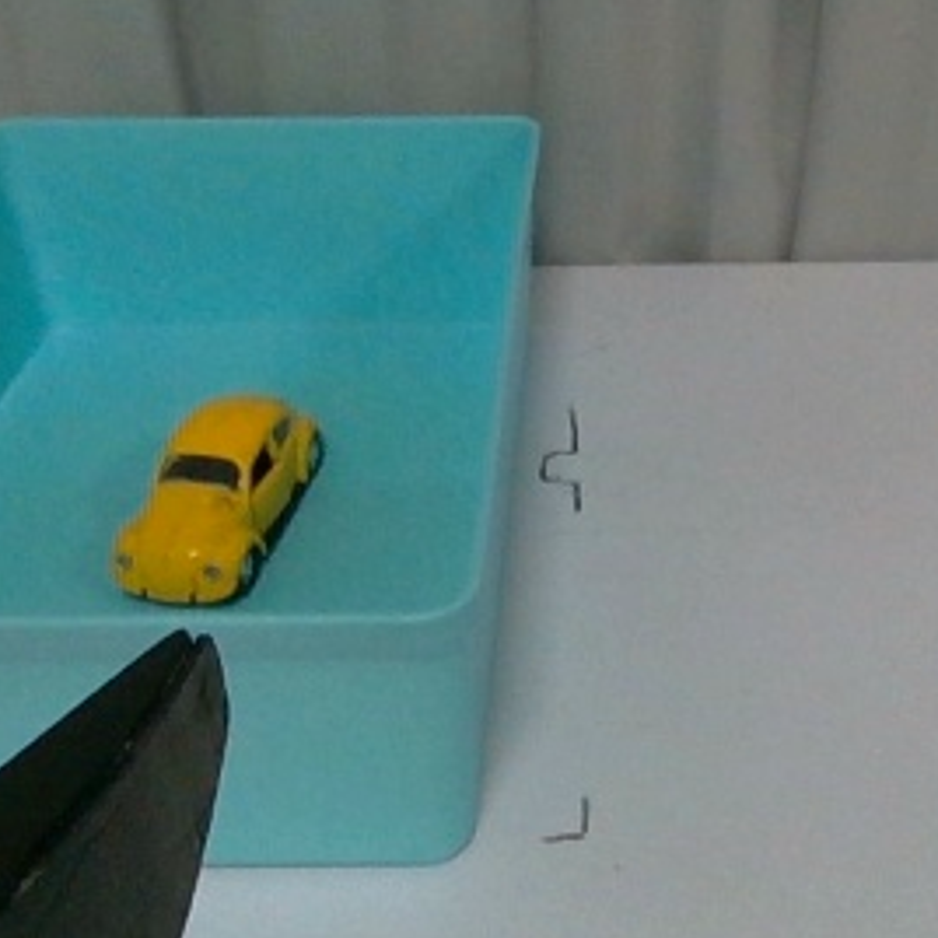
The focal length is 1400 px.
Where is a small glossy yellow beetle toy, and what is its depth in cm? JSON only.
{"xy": [215, 491], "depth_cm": 45.6}
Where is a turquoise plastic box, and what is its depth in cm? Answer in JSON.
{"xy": [365, 715], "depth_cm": 34.0}
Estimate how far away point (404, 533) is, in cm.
50.0
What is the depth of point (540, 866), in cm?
38.7
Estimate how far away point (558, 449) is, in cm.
55.9
